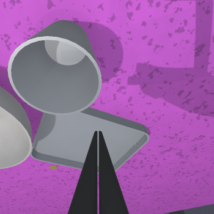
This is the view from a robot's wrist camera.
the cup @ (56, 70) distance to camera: 24 centimeters.
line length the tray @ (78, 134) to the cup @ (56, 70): 16 centimeters.
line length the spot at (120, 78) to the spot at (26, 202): 61 centimeters.
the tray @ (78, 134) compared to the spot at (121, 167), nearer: The tray @ (78, 134).
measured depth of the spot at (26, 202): 61 centimeters.
